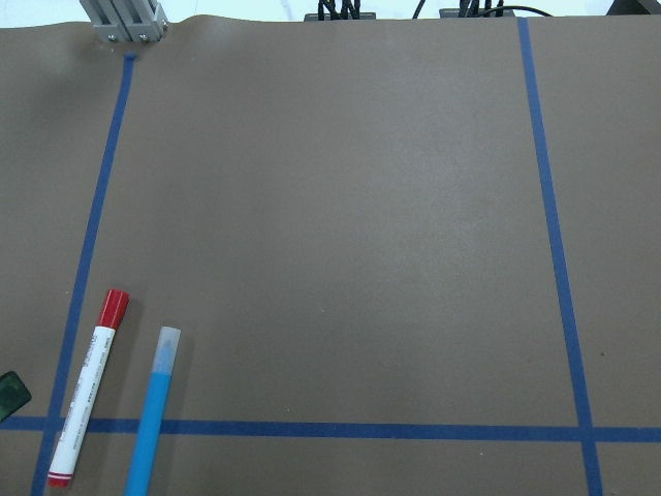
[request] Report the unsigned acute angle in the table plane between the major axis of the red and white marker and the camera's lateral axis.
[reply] ~82 deg
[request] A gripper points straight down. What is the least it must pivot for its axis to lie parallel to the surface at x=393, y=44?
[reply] ~90 deg
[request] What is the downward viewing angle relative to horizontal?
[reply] ~68 deg
